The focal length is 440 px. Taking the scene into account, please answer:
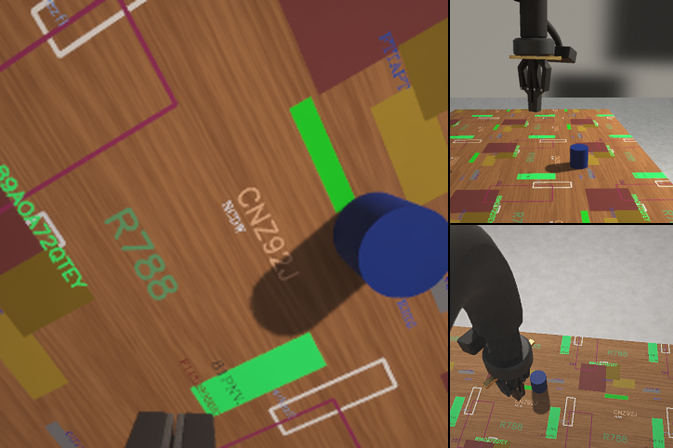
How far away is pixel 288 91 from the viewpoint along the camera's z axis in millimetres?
186

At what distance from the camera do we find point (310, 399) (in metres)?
0.214

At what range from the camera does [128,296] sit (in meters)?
0.202

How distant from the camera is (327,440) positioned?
8.64 inches

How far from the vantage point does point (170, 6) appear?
18.0cm

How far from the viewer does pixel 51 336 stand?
8.07 inches

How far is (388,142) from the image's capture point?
0.191 metres
